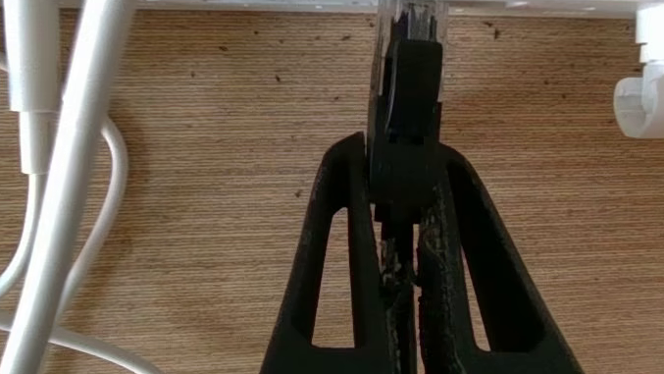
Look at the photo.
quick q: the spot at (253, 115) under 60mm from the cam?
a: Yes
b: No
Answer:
b
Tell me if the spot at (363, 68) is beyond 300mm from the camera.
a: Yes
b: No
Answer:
b
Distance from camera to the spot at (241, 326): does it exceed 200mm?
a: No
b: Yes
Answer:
a
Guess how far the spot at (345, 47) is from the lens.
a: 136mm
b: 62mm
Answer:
a
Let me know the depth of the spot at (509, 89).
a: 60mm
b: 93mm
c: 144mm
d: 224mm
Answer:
c
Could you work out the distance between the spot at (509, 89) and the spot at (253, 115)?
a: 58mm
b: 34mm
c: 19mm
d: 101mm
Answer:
a
